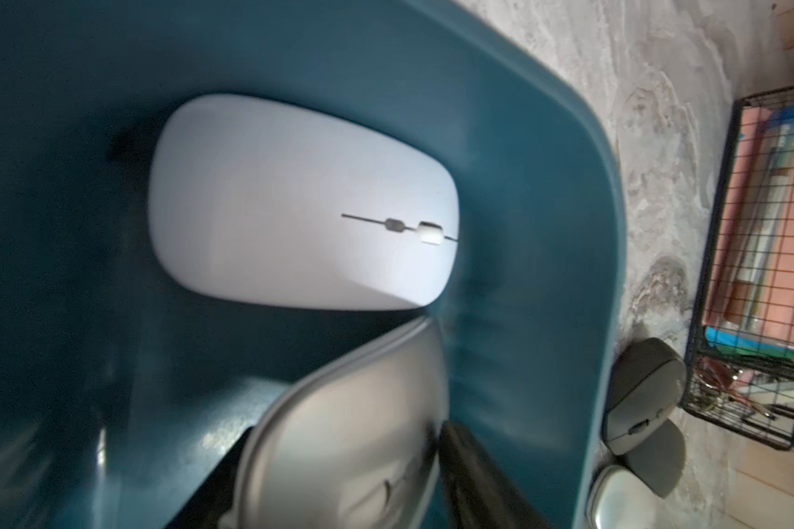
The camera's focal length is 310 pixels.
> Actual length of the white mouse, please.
It's about 4.1 in long.
